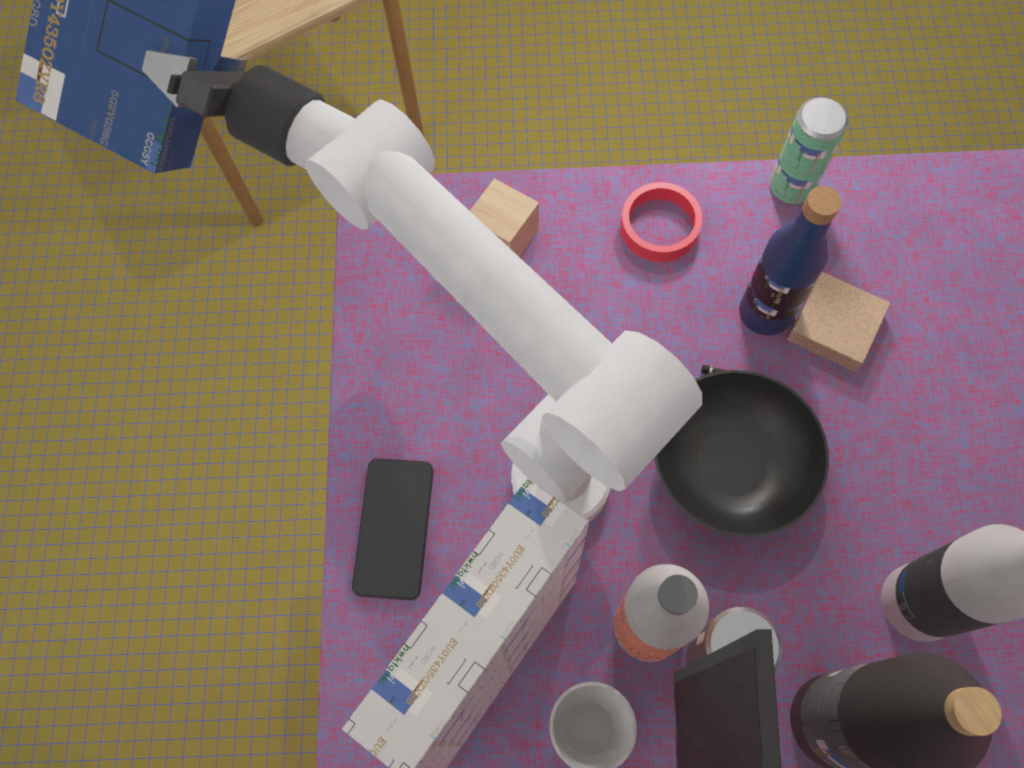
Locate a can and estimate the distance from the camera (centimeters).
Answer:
(808, 149), 100.6 centimeters

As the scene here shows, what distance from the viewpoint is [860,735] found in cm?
71.6

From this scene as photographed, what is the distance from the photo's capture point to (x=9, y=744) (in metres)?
1.592

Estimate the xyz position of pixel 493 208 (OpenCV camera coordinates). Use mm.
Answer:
(-20, -194, 1048)

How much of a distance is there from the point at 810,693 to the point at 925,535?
0.224 metres

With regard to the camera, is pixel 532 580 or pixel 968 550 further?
pixel 968 550

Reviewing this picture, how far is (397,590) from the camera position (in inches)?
37.46

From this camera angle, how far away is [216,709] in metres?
1.604

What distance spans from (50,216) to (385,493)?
1.353 meters

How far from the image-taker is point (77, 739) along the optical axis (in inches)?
62.68

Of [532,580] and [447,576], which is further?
[447,576]

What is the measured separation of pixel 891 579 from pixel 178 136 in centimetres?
81.3

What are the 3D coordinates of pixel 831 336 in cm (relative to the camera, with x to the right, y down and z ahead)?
(34.4, -5.1, 101.9)

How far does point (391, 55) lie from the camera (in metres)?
2.083

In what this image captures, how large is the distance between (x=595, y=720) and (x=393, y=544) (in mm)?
263

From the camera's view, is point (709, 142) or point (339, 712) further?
point (709, 142)

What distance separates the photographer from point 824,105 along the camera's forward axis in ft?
3.267

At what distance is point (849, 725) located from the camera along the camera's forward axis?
0.736 m
